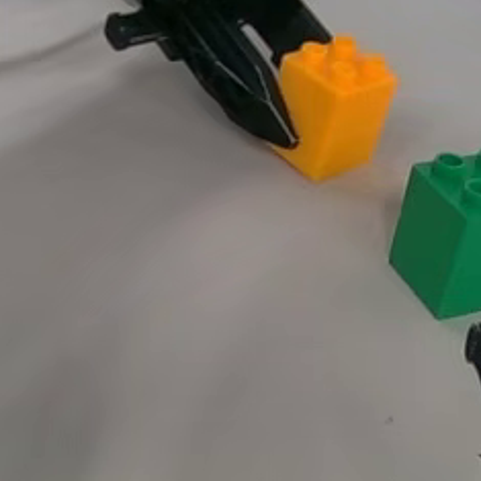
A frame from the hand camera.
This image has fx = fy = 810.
What's the orange-yellow cube at (x=338, y=86)'s width?
Answer: 0.037 meters
Is the green cube at (x=473, y=228) nearer the camera than the orange-yellow cube at (x=338, y=86), or is it the reverse?
Answer: the green cube
